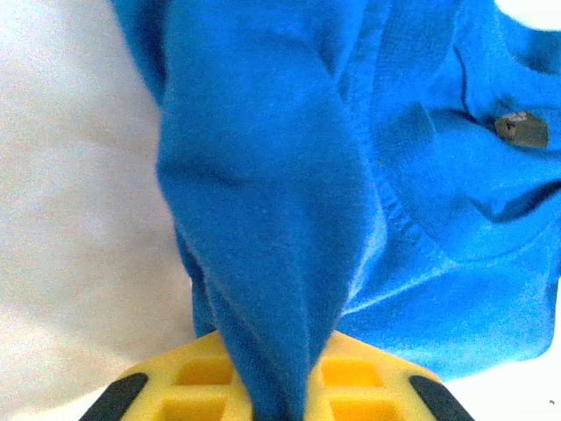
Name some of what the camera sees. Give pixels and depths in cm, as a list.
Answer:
- small grey tag (521, 130): 13.5 cm

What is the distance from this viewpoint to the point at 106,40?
70 millimetres

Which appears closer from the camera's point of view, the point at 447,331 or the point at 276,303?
the point at 276,303

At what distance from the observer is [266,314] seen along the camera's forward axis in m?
0.065

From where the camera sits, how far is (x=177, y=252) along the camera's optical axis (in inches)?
3.54

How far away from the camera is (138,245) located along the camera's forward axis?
8.3cm

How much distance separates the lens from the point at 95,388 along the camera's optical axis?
8.4cm

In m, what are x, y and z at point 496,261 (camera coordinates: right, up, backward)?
(0.098, -0.021, -0.152)

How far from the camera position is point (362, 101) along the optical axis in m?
0.101

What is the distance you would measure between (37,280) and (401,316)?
0.118 metres

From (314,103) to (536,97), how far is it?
11.5 cm

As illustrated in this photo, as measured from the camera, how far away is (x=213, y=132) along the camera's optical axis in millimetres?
75

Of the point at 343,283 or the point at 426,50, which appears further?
the point at 426,50

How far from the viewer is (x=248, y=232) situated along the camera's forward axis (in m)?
0.072

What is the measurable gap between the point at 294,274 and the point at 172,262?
0.118 ft

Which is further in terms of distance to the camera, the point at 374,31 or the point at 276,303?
the point at 374,31

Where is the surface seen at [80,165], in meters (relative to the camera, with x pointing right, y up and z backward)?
(-0.041, 0.010, -0.072)

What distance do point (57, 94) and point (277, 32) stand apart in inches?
1.99
